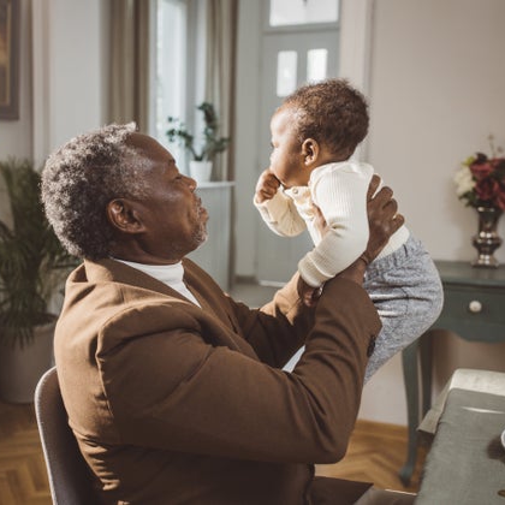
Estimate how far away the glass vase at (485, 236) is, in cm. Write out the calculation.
Edge pixels: (487, 207), (487, 267)
Actual size ~ 25.0 cm
Size in the image = 267 - 207 = 60 px
Focal length ~ 690 px
Distance from the camera = focal length * actual size / size in the image = 690 * 25.0 / 60 = 287.5 cm
